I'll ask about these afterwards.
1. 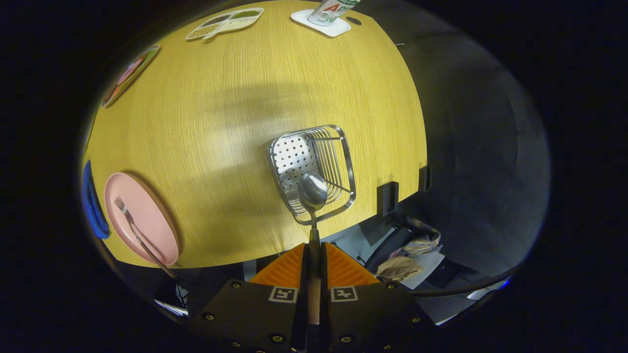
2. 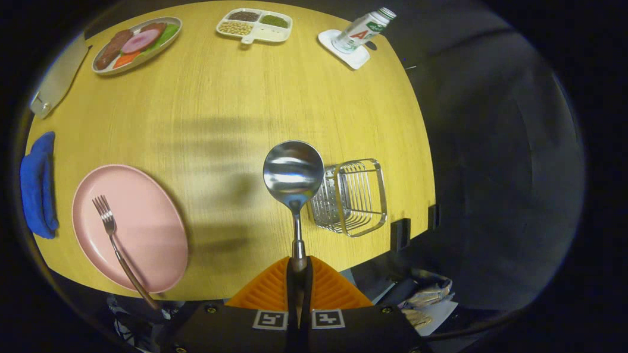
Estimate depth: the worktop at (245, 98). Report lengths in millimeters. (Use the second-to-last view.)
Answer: About 199mm
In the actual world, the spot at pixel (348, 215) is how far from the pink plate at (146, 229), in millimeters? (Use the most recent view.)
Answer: About 326mm
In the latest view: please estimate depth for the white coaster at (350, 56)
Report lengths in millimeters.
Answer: About 417mm
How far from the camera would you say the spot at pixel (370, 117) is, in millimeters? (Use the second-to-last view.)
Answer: About 303mm
